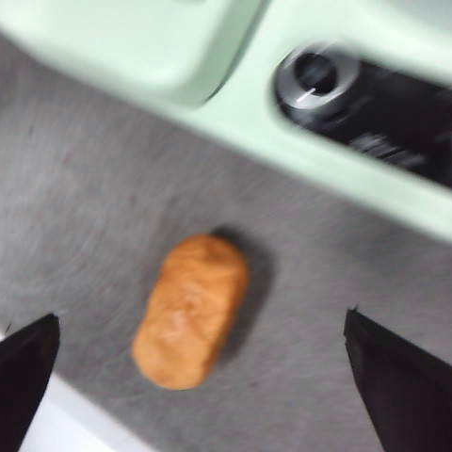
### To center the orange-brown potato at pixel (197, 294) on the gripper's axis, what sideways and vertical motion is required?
Move the gripper 3 mm to the left and 53 mm down.

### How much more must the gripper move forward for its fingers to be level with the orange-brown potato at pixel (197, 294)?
About 107 mm along the axis.

